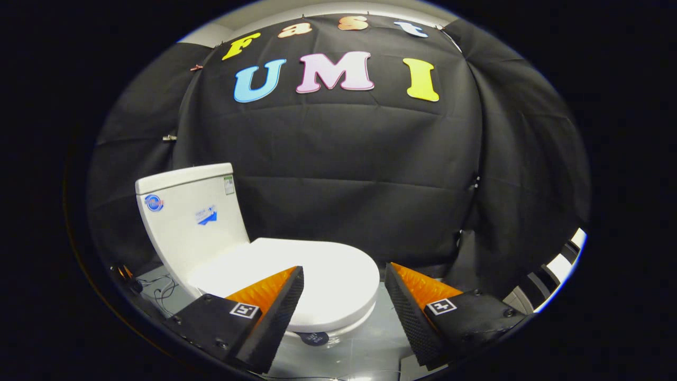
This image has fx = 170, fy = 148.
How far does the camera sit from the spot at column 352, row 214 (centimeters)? About 82.0 centimetres from the camera.
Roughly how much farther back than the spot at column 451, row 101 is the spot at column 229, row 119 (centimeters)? Depth difference is 11.9 centimetres.
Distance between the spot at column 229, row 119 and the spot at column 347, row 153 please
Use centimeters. Around 70.6 centimetres, point to point.
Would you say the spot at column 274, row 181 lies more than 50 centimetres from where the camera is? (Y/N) Y
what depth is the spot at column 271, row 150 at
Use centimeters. The camera is 74.6 centimetres from the spot at column 271, row 150.
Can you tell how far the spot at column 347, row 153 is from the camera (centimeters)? It's 72.6 centimetres away.
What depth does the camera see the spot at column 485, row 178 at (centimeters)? The spot at column 485, row 178 sits about 61.4 centimetres away.
